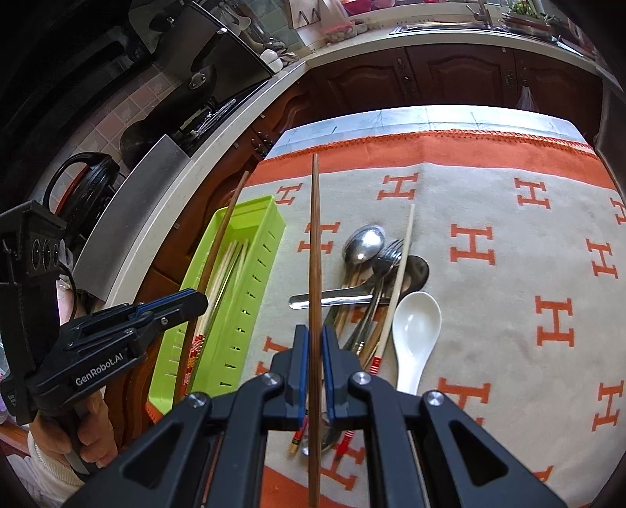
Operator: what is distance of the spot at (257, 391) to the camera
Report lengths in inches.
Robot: 2.8 inches
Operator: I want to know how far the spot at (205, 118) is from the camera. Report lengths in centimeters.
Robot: 59.0 centimeters
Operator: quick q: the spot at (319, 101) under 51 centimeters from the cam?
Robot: No
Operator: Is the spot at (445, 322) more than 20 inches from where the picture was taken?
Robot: No
